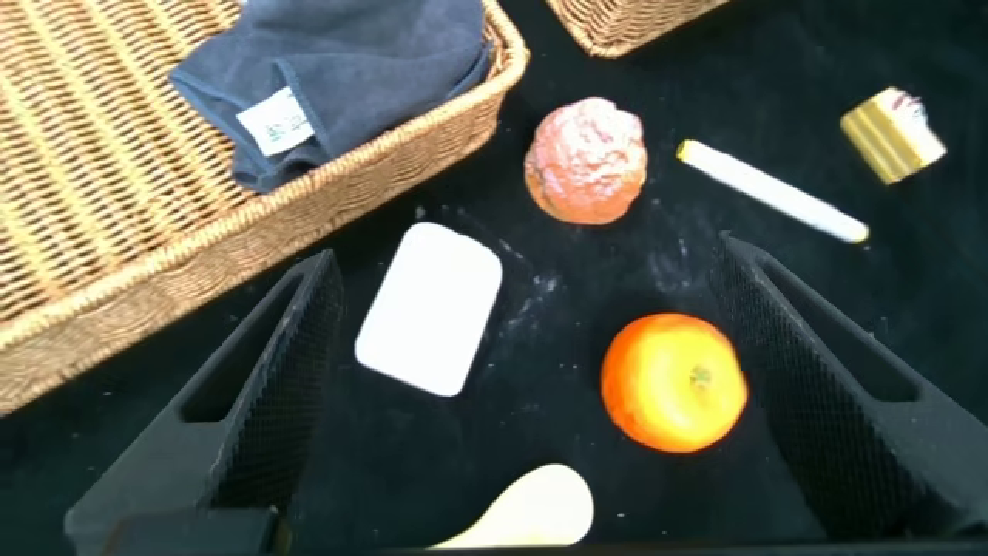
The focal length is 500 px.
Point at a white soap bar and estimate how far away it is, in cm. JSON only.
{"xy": [420, 334], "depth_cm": 25.9}
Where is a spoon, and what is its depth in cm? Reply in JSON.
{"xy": [541, 515], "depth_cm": 25.9}
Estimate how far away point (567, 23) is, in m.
0.366
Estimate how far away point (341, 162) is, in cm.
22.6
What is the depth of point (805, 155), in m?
0.388
